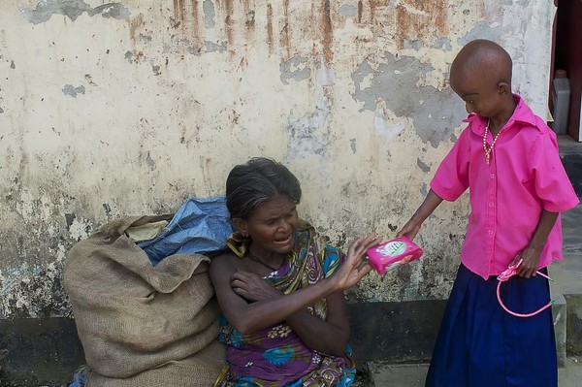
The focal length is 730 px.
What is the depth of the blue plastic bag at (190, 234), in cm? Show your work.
Endpoints: (137, 243), (231, 223)
Real span: about 38.0 cm
Span in the image = sqrt((231 - 137)^2 + (243 - 223)^2) = 96 px
Distance from the camera = focal length * real span / span in the image = 730 * 38.0 / 96 = 289.0 cm
